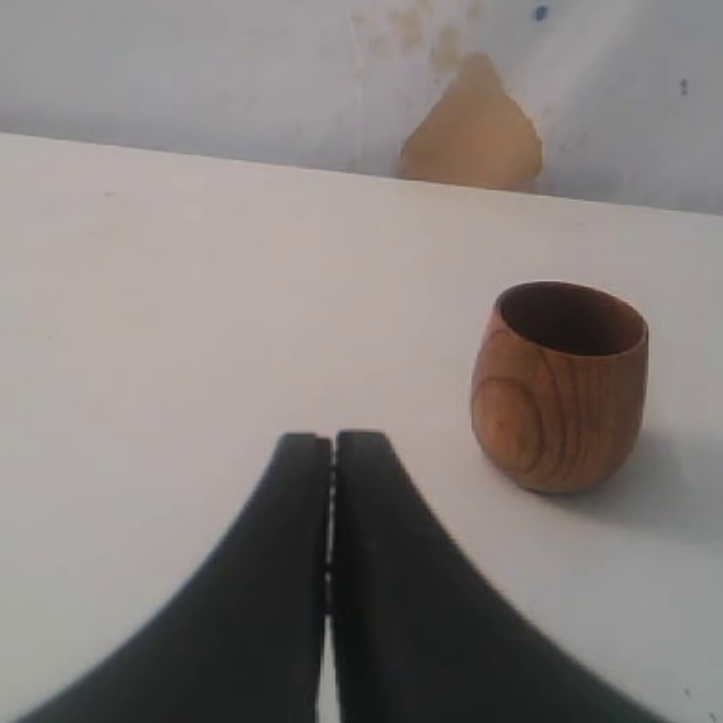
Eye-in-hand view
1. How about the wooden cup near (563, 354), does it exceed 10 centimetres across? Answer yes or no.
no
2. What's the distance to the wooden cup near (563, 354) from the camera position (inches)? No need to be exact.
15
